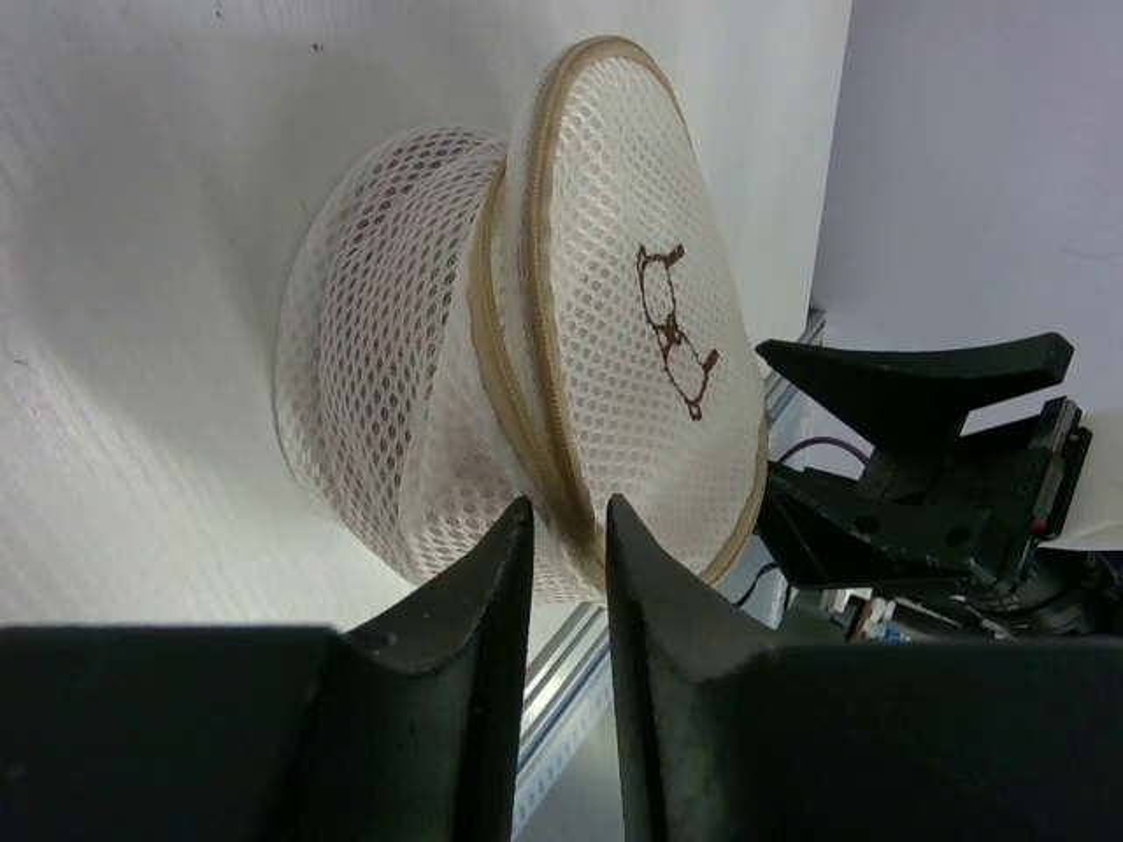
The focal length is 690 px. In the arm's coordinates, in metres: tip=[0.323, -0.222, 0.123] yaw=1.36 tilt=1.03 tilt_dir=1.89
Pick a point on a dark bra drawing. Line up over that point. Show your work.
Dark bra drawing: at (676, 334)
Spot straight below the gripper: (476, 478)
Offset right in the image ≈ 0.076 m
Offset up in the image ≈ 0.017 m
Image right, in the arm's axes = (cos(yaw), sin(yaw)) = (cos(1.36), sin(1.36)) = (0.209, 0.978)
Image up, in the arm's axes = (-sin(yaw), cos(yaw)) = (-0.978, 0.209)
Move = offset right * image right + offset up * image up = 0.076 * (0.209, 0.978) + 0.017 * (-0.978, 0.209) = (-0.001, 0.078) m
Goal = tip + move = (0.323, -0.222) + (-0.001, 0.078) = (0.322, -0.144) m
Length of the move = sqrt((-0.001)^2 + 0.078^2) = 0.078 m
Lined up before moving (within 0.02 m)? 0.078 >= 0.02, so no
